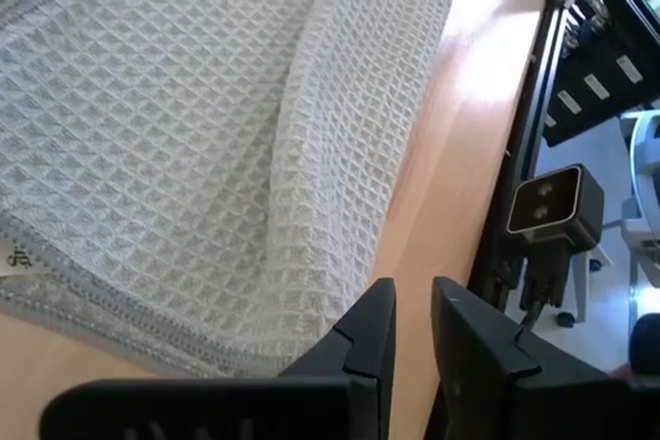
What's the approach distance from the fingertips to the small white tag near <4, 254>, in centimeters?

1.7 cm

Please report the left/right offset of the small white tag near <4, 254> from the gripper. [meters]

0.124 m to the left

